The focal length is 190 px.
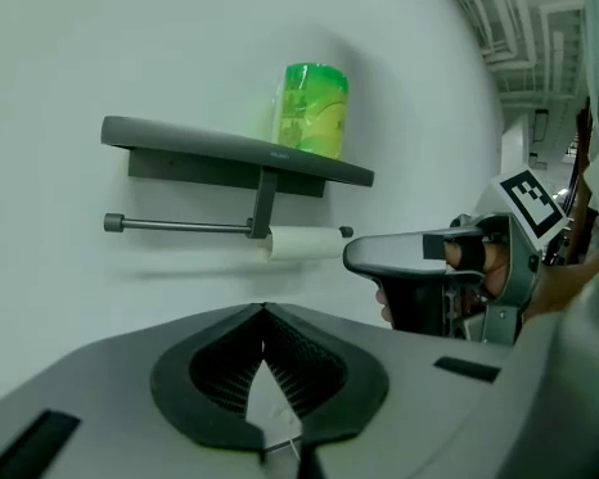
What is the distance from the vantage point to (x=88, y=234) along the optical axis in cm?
14.8

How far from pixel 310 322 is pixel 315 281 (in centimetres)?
28.6

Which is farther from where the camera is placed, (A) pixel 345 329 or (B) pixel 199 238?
(B) pixel 199 238

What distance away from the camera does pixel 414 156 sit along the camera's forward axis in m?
0.436

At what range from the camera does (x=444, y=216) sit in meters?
0.657

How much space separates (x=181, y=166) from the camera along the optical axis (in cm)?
18.6

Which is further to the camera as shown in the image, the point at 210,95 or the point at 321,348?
the point at 210,95

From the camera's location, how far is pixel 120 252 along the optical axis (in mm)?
176

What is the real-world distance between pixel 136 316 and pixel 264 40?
16.92 inches

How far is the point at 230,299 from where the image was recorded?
0.284m

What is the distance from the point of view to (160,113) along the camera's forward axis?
0.496ft

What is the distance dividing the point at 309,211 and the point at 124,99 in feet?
0.972

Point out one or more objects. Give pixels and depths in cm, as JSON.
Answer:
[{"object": "paper-holder bar", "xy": [181, 224], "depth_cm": 15.0}, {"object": "nearly bare roll", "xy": [305, 244], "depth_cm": 21.5}]

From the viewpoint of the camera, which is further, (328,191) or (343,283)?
(343,283)

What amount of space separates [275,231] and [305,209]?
4.83 inches

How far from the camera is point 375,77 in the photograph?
0.992 feet

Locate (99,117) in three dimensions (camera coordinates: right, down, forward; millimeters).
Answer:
(-212, -125, 114)

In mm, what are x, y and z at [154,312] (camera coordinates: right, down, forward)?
(-196, 112, 224)
